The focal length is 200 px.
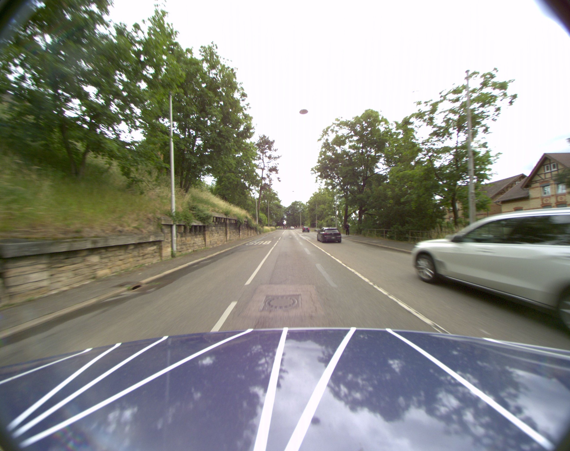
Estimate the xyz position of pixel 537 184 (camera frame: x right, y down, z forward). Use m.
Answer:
(32.54, -5.55, 25.95)

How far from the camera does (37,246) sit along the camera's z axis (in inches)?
181

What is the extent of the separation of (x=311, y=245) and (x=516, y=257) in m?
14.7

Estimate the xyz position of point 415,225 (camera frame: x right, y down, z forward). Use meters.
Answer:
(9.76, -0.15, 15.12)

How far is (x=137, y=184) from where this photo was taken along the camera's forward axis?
398 inches

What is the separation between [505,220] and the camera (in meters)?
30.3

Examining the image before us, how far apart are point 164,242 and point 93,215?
3.30 m

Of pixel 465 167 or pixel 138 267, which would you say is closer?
pixel 138 267

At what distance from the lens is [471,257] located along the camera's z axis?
3.99 m

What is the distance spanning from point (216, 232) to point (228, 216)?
2616 millimetres

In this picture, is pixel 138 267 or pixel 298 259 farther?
pixel 298 259

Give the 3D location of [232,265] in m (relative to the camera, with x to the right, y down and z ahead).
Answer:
(-2.43, 1.72, 9.02)

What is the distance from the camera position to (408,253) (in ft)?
36.9

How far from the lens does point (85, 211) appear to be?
21.2ft

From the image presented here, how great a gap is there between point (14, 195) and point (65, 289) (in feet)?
8.81

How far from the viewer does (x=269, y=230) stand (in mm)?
58754

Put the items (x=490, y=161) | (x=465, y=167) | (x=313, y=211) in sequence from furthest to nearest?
(x=313, y=211) → (x=490, y=161) → (x=465, y=167)

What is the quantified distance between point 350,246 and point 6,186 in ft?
58.2

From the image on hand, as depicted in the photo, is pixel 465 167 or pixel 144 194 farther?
pixel 465 167

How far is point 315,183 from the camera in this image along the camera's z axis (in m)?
39.5

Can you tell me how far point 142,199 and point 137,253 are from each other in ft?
10.5

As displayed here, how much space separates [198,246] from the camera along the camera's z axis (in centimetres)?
1302

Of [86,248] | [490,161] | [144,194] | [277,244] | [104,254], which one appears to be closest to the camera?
[86,248]
